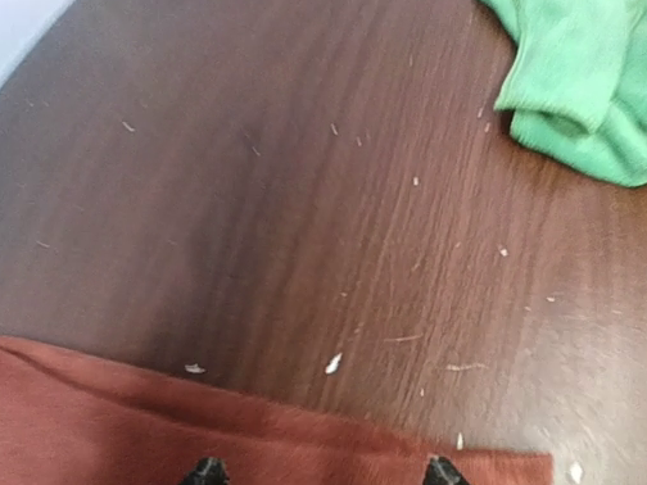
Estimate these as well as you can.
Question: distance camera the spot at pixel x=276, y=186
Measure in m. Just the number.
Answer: 0.24

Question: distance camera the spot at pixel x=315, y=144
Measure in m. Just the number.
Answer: 0.24

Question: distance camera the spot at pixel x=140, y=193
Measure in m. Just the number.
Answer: 0.26

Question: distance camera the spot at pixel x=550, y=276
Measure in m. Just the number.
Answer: 0.18

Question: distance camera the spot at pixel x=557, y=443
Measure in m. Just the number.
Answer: 0.15

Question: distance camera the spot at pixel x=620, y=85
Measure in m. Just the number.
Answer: 0.18

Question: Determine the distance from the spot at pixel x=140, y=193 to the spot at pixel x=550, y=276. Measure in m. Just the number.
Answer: 0.24

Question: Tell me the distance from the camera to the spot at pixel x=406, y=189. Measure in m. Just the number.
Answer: 0.22

